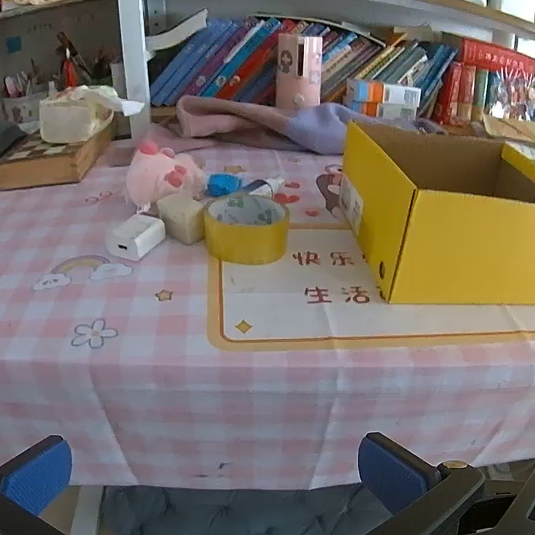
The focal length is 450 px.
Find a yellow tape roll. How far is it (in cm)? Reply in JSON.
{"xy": [246, 228], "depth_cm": 42.7}
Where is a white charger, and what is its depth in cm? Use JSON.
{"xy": [141, 233], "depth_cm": 45.2}
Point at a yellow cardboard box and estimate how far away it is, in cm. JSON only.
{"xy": [453, 220], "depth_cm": 33.4}
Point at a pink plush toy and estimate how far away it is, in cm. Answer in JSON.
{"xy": [157, 172], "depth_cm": 49.2}
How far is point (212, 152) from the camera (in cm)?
71.6
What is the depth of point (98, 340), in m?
0.37
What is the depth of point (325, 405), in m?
0.36
